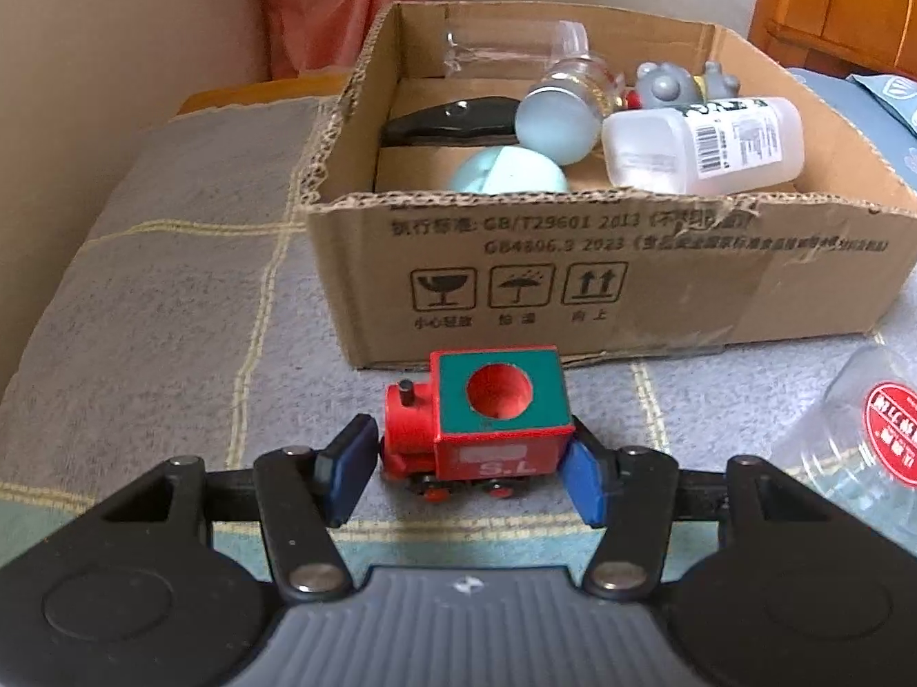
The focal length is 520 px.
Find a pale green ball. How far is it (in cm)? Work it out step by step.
Position in the image: (508, 172)
Edge pixels: (454, 171), (560, 168)
Size in the image = √((560 - 454)² + (171 - 168)²) = 106 px
Physical size ≈ 4.5 cm
Distance = focal length · physical size / size in the image = 520 · 4.5 / 106 = 22.1 cm
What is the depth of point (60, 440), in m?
0.15
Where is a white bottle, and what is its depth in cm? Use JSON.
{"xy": [708, 145], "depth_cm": 18.3}
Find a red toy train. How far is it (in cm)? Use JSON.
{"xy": [473, 434], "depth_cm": 11.7}
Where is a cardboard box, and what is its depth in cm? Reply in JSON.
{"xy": [611, 270], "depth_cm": 15.3}
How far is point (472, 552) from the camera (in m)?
0.14
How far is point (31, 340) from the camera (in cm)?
18.1
